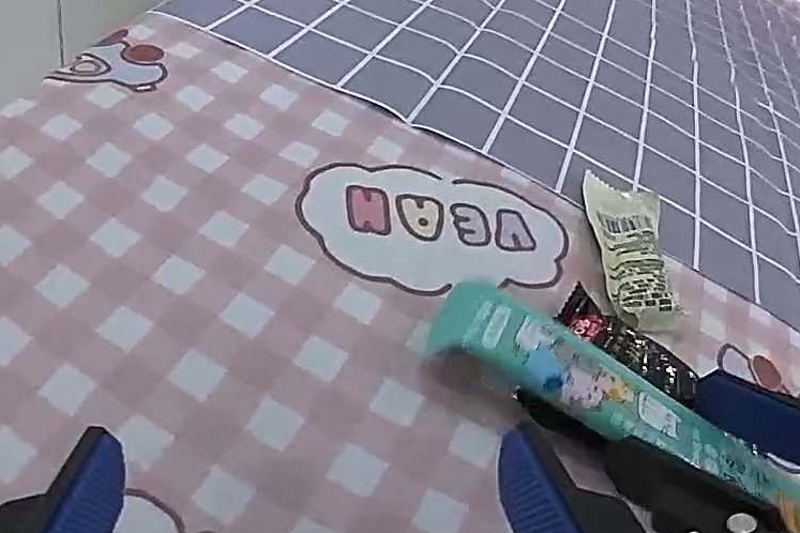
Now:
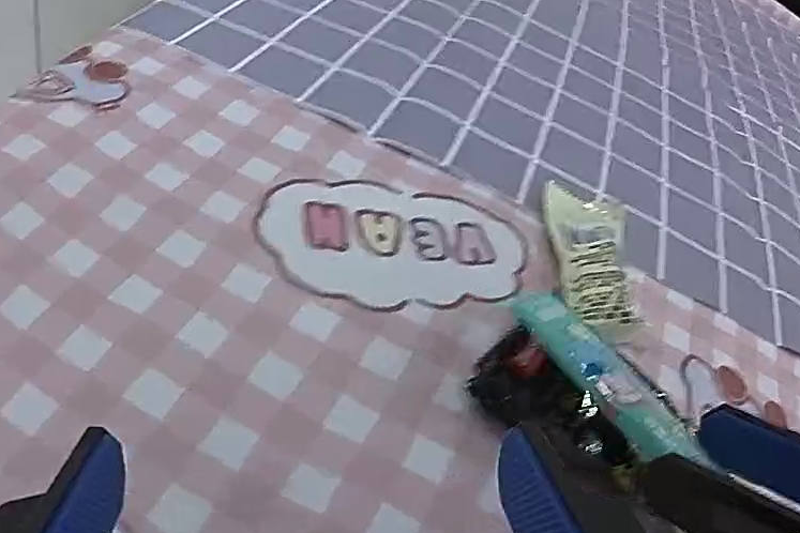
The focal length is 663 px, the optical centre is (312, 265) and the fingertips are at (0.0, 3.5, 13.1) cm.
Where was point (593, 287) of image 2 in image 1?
[633, 275]
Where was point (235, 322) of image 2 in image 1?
[278, 304]
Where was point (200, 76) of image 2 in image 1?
[238, 60]
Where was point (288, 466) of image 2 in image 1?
[334, 448]
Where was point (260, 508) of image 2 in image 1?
[305, 492]
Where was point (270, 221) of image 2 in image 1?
[312, 203]
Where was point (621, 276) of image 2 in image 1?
[660, 265]
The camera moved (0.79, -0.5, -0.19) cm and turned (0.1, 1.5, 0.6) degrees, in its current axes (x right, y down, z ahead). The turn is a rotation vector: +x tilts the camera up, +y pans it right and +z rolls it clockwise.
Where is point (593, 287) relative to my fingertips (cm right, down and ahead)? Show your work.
Match in image 1: (633, 275)
Lens distortion: too large to triangulate
Depth ~ 22.0 cm
Right of the camera ~ 10.0 cm
Down from the camera ~ 0.8 cm
Offset = (right, down, depth) - fingertips = (10.0, 0.8, 22.0) - (0.0, 3.5, 13.1) = (10.0, -2.7, 8.9) cm
Would the fingertips close on that exact spot? no
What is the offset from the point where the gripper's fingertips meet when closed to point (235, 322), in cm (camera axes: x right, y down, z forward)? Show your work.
Match in image 1: (278, 304)
Lens distortion: small
Without the rotation = (278, 304) rotated by (-0.1, -1.5, -0.6) degrees = (261, 306)
Disparity in x = 261 - 235 = 26 px
Pixels from centre = 261 - 312 = -51 px
Depth = (focal length * move right - pixels from centre * move ahead) / disparity = (663 * 0.79 - (-51) * (-0.19)) / 26 = (523.77 - 9.69) / 26 = 514.08 / 26 = 19.8 cm
Right of the camera = (x - centre x) * depth / focal length = (235 - 312) * 19.8 / 663 = -2.3 cm
Down from the camera = (y - centre y) * depth / focal length = (322 - 265) * 19.8 / 663 = 1.7 cm
Offset = (right, down, depth) - fingertips = (-2.3, 1.7, 19.8) - (0.0, 3.5, 13.1) = (-2.3, -1.8, 6.7) cm
Would the fingertips close on that exact spot? no
